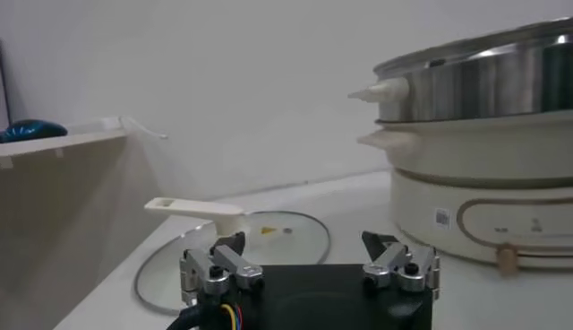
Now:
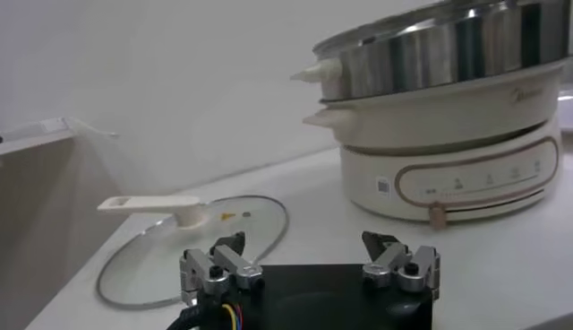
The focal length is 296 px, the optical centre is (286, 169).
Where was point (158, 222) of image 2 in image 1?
[198, 227]
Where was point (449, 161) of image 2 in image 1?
[526, 199]
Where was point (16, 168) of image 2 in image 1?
[73, 160]
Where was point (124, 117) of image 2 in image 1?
[175, 122]
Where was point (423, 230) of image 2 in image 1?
[485, 271]
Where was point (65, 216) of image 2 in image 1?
[109, 211]
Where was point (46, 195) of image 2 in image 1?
[94, 188]
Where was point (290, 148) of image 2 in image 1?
[332, 167]
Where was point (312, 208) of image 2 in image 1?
[356, 232]
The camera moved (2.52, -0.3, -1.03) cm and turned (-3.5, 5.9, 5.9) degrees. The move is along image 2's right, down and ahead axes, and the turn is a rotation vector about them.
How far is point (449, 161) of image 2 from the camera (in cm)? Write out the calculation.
In image 1: (526, 199)
Lens distortion: small
Corrected for the turn = (526, 199) rotated by (3.5, -5.9, -5.9) degrees = (480, 158)
Disparity in x = 480 - 449 = 31 px
Pixels from centre = 480 - 286 = 194 px
Depth = (focal length * move right - pixels from centre * move ahead) / disparity = (296 * 2.52 - 194 * (-1.03)) / 31 = (745.92 - (-199.82)) / 31 = 945.74 / 31 = 30.5 cm
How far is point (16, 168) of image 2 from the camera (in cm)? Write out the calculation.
In image 1: (73, 160)
Lens distortion: small
Corrected for the turn = (73, 160) rotated by (3.5, -5.9, -5.9) degrees = (22, 166)
Disparity in x = 22 - 16 = 6 px, too small to triangulate
Estimated depth ≈ 71.6 cm
